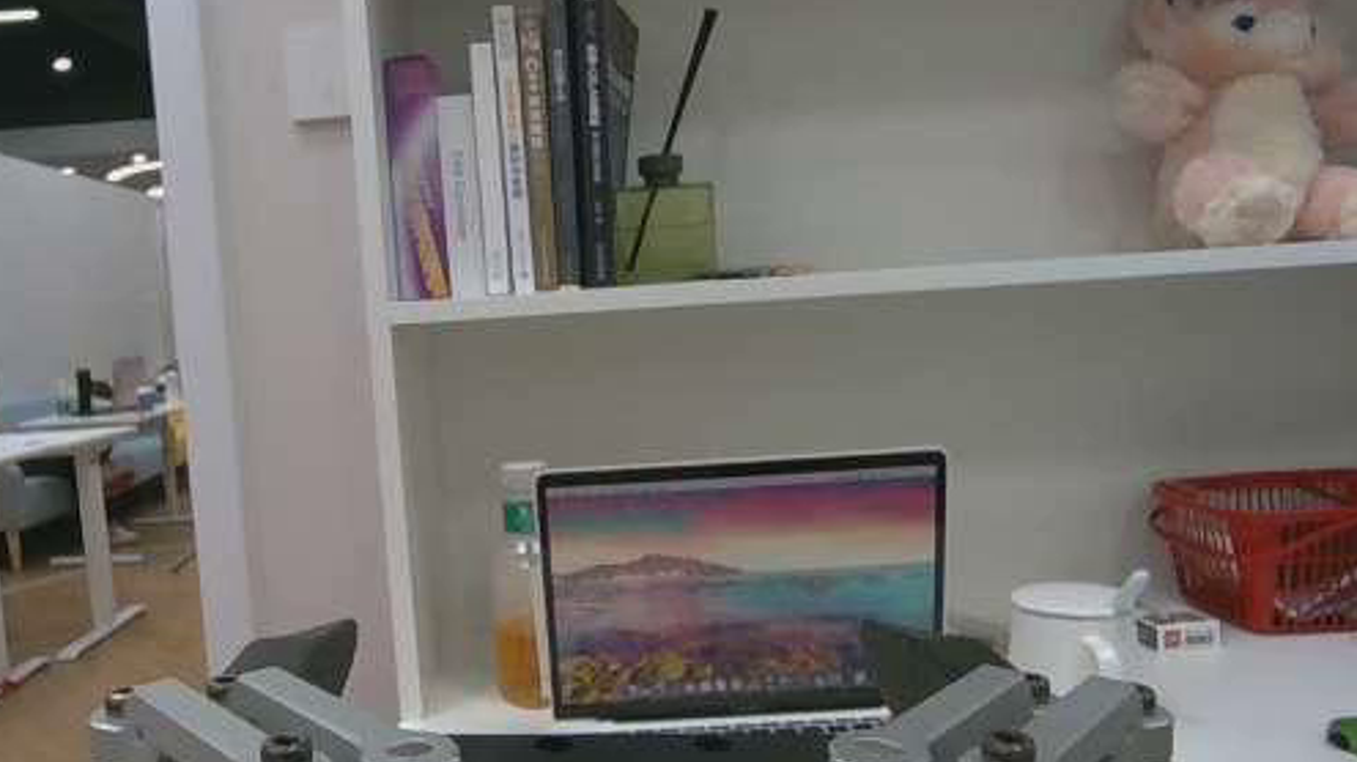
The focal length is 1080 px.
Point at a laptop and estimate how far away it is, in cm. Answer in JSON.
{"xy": [711, 590], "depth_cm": 81.1}
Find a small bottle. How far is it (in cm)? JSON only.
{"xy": [516, 555], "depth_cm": 90.3}
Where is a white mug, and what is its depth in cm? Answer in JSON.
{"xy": [1073, 631], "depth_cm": 76.0}
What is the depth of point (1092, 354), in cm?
109.8
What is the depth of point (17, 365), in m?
5.696
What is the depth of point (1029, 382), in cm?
110.2
